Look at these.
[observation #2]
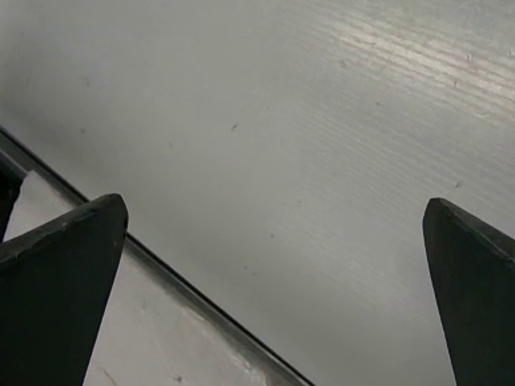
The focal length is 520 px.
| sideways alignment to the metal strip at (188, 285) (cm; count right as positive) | -6.4 |
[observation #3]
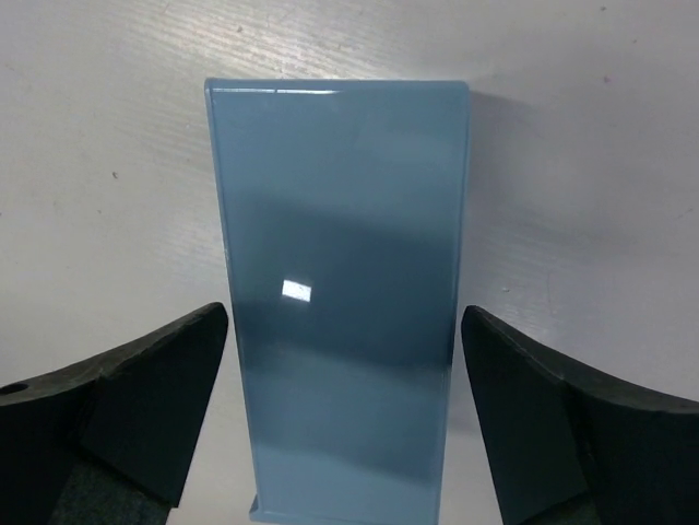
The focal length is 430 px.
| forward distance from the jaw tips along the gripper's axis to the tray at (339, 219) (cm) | 0.9 |
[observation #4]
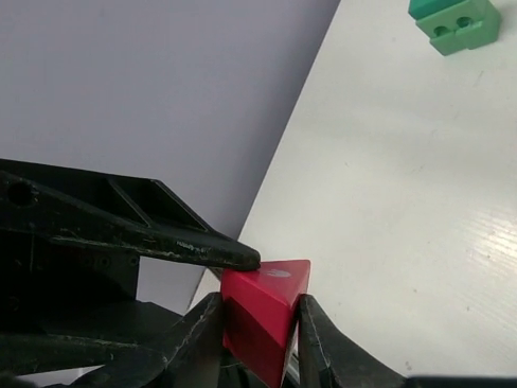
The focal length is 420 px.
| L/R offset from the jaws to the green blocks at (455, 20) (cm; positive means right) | 18.1 |
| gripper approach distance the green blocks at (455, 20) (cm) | 35.9 |
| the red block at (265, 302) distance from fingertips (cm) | 1.6 |
